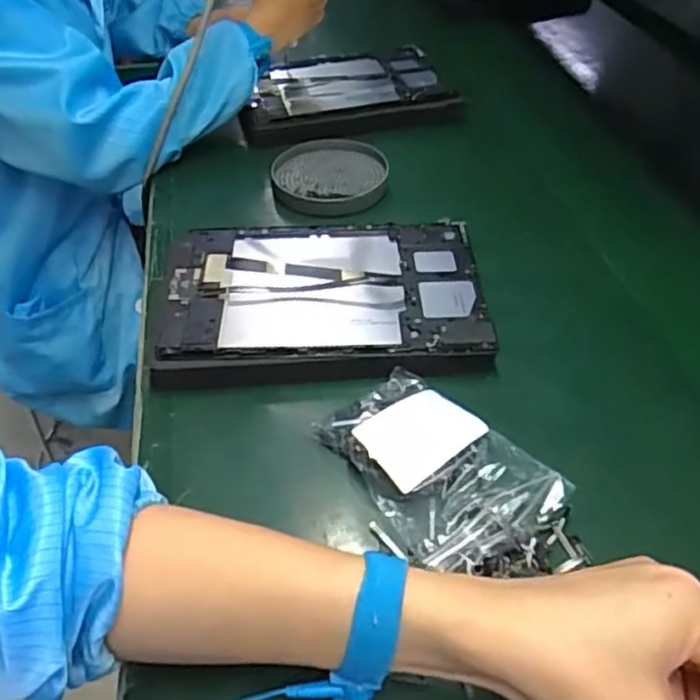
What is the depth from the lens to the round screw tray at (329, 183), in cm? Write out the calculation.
Edges: (270, 178), (388, 178)
Actual size parallel to the image plane ~ 12.0 cm
Size in pixels = 388 - 270 = 118 px
Focal length ~ 670 px
Distance from the camera = focal length * actual size / size in pixels = 670 * 12.0 / 118 = 68.1 cm
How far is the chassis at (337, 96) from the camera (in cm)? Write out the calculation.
Edges: (239, 120), (455, 91)
Actual size parallel to the image plane ~ 26.1 cm
Size in pixels = sqrt((455 - 239)**2 + (120 - 91)**2) = 218 px
Distance from the camera = focal length * actual size / size in pixels = 670 * 26.1 / 218 = 80.2 cm
